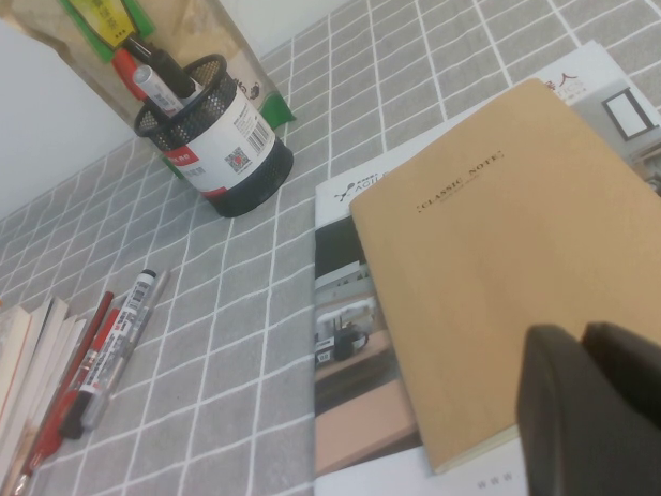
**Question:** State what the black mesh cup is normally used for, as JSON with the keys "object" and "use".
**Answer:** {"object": "black mesh cup", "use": "holding pens and other stationery"}

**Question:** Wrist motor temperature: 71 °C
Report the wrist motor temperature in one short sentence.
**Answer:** The wrist motor temperature is 71 °C.

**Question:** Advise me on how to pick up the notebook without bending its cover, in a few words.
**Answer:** Grip it gently by its edge.

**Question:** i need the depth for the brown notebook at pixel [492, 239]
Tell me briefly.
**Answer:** 13.2 inches, roughly.

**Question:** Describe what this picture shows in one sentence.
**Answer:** A brown notebook rests on a magazine on a grey surface marked with a grid of light lines, with a black mesh pen holder, a plastic packet, some loose pens and a few books nearby.

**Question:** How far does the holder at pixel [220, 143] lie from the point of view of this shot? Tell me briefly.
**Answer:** Close to 18.9 inches.

